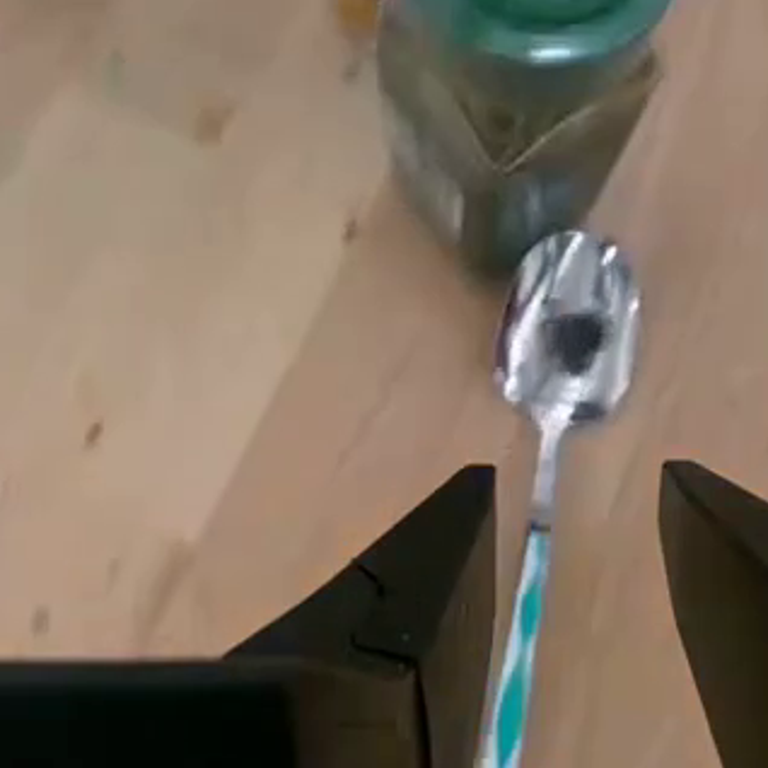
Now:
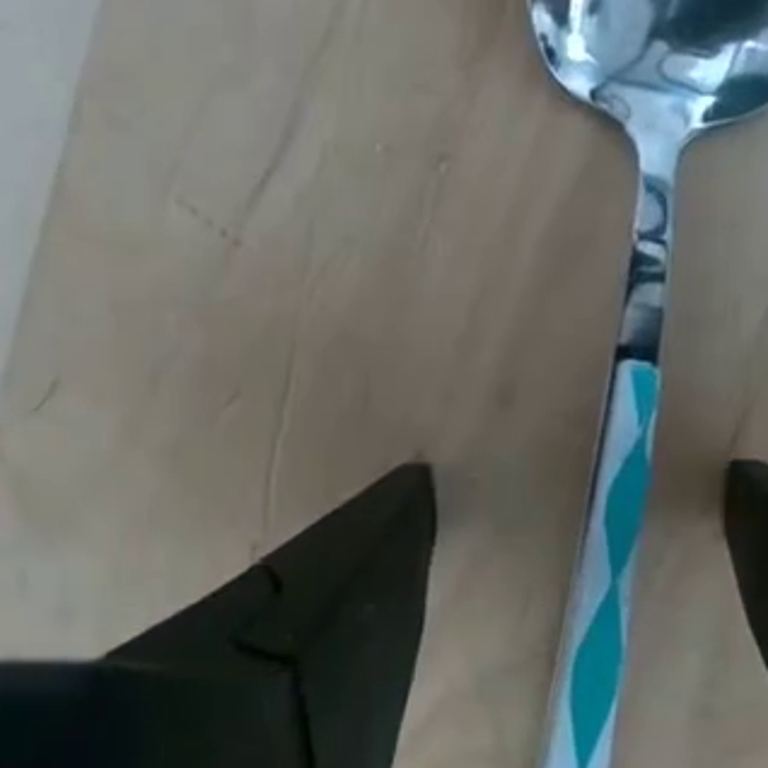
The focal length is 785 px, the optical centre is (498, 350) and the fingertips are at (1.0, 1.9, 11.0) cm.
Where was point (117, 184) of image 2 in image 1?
[286, 433]
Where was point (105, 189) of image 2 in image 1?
[280, 435]
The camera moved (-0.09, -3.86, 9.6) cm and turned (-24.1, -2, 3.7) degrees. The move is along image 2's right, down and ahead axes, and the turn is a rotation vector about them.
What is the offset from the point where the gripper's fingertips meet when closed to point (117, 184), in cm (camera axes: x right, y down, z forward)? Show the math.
Match in image 1: (286, 433)
Lens distortion: small
With the camera's turn undone = (286, 433) rotated by (24.1, 2, -3.7) degrees = (302, 109)
Disparity in x = 302 - 117 = 185 px
Pixels from centre = 302 - 498 = -196 px
Depth = (focal length * move right - pixels from centre * move ahead) / disparity = (785 * (-0.09) - (-196) * 9.6) / 185 = (-70.65 - (-1881.6)) / 185 = 1810.95 / 185 = 9.8 cm
Right of the camera = (x - centre x) * depth / focal length = (117 - 498) * 9.8 / 785 = -4.8 cm
Down from the camera = (y - centre y) * depth / focal length = (184 - 350) * 9.8 / 785 = -2.1 cm
From the fingertips = (right, down, depth) - fingertips = (-4.8, -2.1, 9.8) - (1.0, 1.9, 11.0) = (-5.8, -4.0, -1.2) cm
Is that point where the fingertips would close? no
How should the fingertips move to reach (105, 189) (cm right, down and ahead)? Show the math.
Match in image 1: (280, 435)
Lens distortion: small
With the camera's turn undone = (280, 435) rotated by (24.1, 2, -3.7) degrees = (296, 111)
Disparity in x = 296 - 105 = 191 px
Pixels from centre = 296 - 498 = -202 px
Depth = (focal length * move right - pixels from centre * move ahead) / disparity = (785 * (-0.09) - (-202) * 9.6) / 191 = (-70.65 - (-1939.2)) / 191 = 1868.55 / 191 = 9.8 cm
Right of the camera = (x - centre x) * depth / focal length = (105 - 498) * 9.8 / 785 = -4.9 cm
Down from the camera = (y - centre y) * depth / focal length = (189 - 350) * 9.8 / 785 = -2.0 cm
From the fingertips = (right, down, depth) - fingertips = (-4.9, -2.0, 9.8) - (1.0, 1.9, 11.0) = (-5.9, -3.9, -1.2) cm
Is that point where the fingertips would close? no
